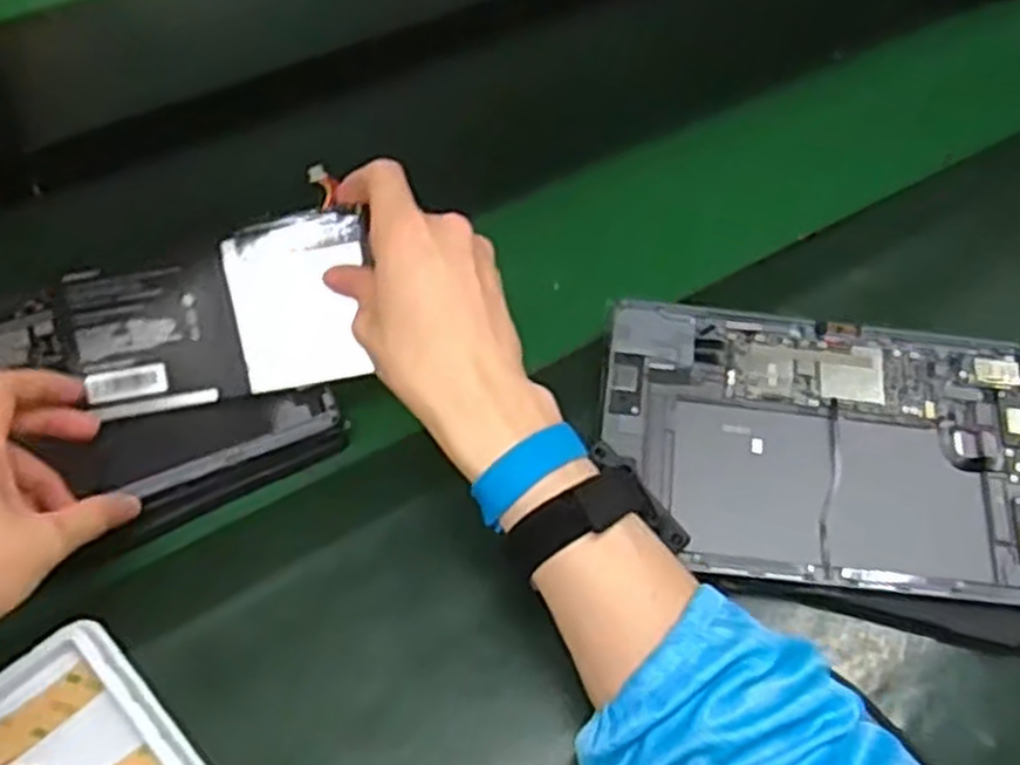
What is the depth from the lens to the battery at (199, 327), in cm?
49.4
